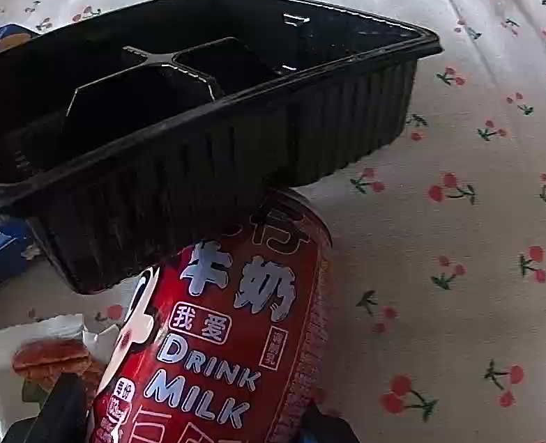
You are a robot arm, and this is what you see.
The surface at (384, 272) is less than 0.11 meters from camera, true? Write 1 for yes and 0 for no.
0
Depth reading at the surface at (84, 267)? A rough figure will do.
0.08 meters
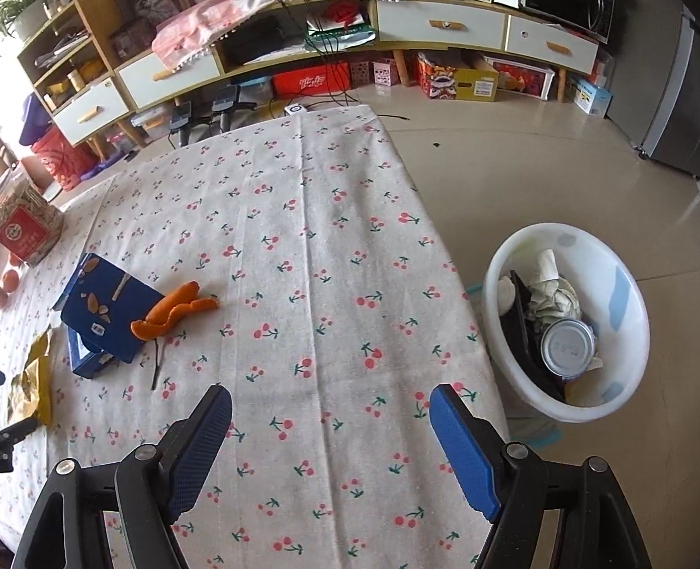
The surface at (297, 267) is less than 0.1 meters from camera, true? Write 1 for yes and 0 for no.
0
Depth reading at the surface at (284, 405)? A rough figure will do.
0.19 meters
